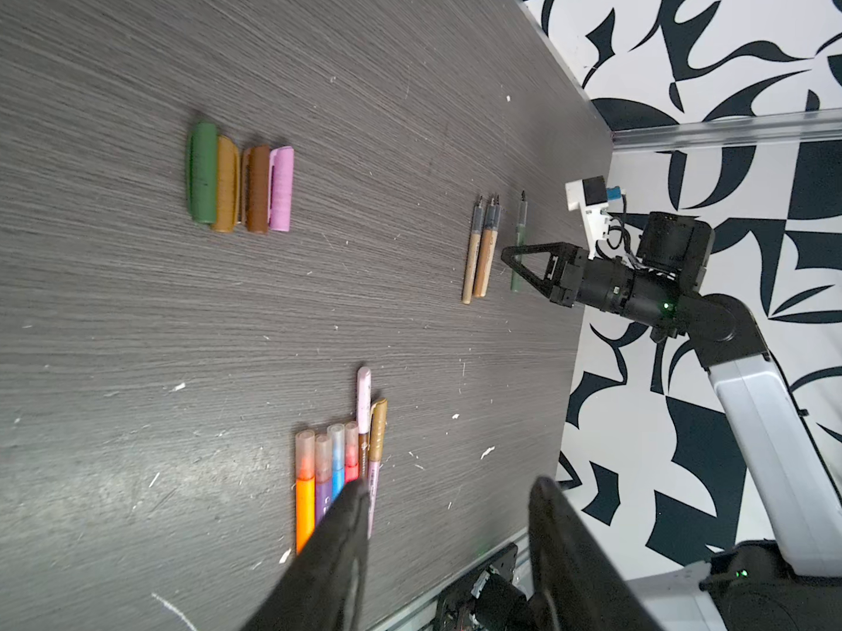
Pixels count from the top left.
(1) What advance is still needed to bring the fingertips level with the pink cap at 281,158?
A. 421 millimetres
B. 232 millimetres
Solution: B. 232 millimetres
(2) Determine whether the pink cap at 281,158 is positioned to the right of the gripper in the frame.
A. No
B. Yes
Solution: A. No
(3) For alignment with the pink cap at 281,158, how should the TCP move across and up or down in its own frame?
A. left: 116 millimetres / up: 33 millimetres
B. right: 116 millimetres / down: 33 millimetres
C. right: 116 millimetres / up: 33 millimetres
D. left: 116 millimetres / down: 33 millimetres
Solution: A. left: 116 millimetres / up: 33 millimetres
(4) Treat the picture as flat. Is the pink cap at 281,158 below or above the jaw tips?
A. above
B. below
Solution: A. above
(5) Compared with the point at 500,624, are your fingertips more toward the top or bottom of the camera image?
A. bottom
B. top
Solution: B. top
